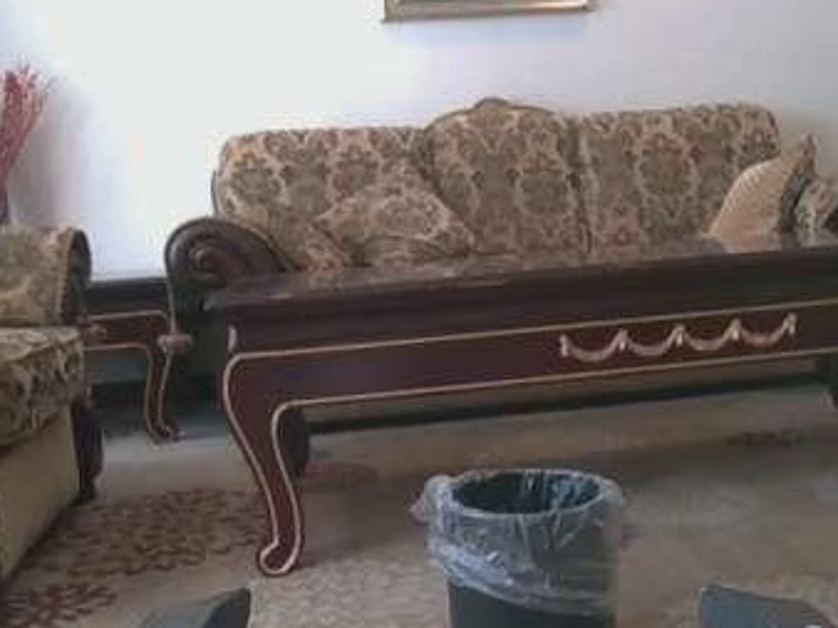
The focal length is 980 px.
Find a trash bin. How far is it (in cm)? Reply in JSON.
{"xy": [526, 542], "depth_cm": 115.2}
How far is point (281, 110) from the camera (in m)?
3.668
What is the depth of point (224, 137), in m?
3.660
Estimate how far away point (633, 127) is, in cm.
354.3
